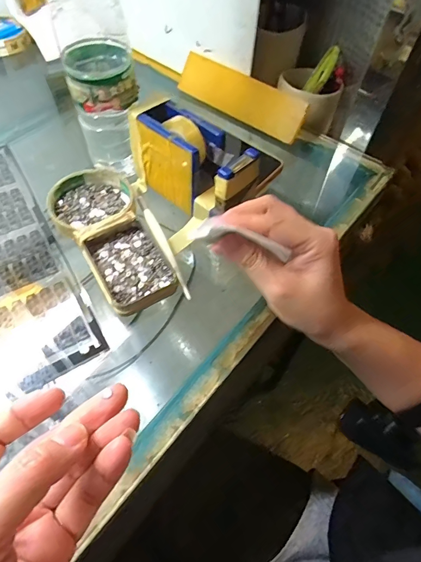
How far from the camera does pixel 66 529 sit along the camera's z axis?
0.171m

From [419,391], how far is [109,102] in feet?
1.185

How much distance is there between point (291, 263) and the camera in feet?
0.835

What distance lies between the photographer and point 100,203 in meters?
0.380

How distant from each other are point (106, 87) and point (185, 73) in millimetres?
210

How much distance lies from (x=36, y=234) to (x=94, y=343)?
0.436 feet

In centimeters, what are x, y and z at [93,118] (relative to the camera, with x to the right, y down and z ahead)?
(-11.6, -16.0, 36.3)

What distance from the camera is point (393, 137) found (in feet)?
1.720

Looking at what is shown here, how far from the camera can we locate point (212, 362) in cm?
30.1

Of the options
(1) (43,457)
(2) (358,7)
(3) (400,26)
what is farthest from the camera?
(2) (358,7)

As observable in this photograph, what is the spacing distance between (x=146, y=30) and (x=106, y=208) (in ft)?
1.069

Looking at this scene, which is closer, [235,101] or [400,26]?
[400,26]

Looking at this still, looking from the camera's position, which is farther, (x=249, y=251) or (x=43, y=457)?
(x=249, y=251)

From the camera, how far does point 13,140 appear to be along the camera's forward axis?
64.6 cm

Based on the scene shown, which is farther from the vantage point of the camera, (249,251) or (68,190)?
(68,190)

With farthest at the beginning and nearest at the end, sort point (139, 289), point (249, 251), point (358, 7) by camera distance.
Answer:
point (358, 7)
point (139, 289)
point (249, 251)

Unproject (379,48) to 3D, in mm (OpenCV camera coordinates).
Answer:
(176, -241, 382)

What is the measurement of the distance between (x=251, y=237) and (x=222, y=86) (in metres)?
0.313

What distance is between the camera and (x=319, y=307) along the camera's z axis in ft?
0.832

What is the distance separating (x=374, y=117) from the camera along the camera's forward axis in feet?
1.395

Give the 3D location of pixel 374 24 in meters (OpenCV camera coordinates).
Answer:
(0.195, -0.304, 0.437)

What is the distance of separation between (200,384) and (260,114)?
0.338 meters

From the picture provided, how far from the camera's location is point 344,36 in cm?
48.2
